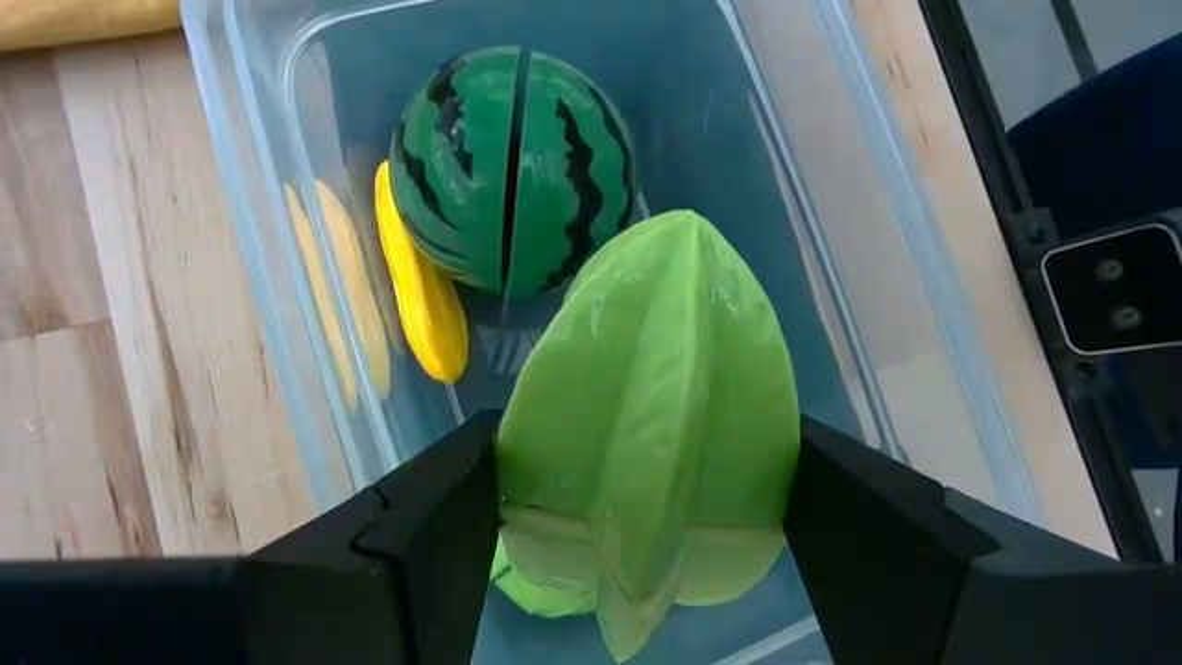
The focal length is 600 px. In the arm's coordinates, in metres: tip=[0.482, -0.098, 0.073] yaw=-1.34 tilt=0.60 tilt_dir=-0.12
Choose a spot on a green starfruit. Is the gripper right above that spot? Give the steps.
Green starfruit: pixel (651, 416)
Where the gripper would land: (650, 442)
Offset right in the picture ≈ -0.008 m
Offset up in the picture ≈ 0.003 m
Picture right, in the arm's axes = (cos(yaw), sin(yaw)) = (cos(-1.34), sin(-1.34)) = (0.229, -0.973)
Picture up, in the arm's axes = (-sin(yaw), cos(yaw)) = (0.973, 0.229)
Move = offset right × picture right + offset up × picture up = -0.008 × (0.229, -0.973) + 0.003 × (0.973, 0.229) = (0.001, 0.008) m
New position = tip + move = (0.482, -0.098) + (0.001, 0.008) = (0.483, -0.090) m
Length of the move = √(0.001² + 0.008²) = 0.008 m
Lined up (within 0.02 m)? 0.008 < 0.02, so yes
